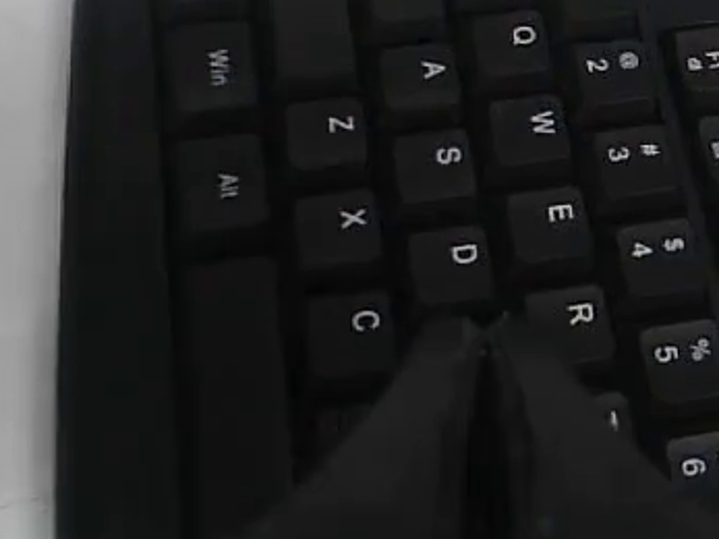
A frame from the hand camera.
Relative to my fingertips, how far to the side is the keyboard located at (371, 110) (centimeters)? Probably 1.9cm to the left.
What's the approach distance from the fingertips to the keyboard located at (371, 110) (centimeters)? 8.6cm.
